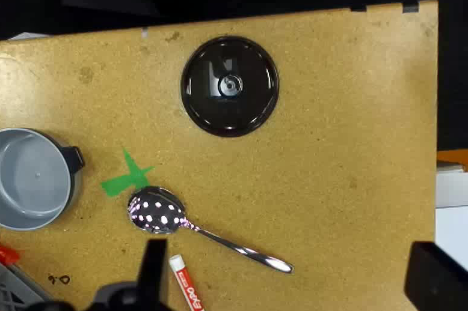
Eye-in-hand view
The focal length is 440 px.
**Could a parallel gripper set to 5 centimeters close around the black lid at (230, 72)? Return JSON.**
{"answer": false}

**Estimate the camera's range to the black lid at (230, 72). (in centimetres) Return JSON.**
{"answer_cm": 53.8}

